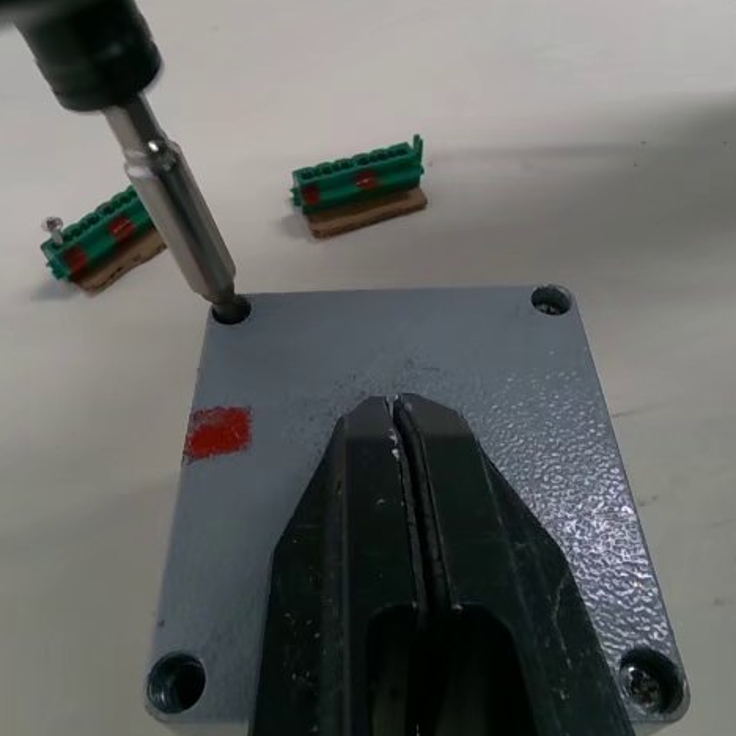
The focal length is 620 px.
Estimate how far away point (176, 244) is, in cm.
10.8
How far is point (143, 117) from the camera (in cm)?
8.5
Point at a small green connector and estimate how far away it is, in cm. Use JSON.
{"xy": [389, 170], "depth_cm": 21.5}
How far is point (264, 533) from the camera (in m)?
0.091
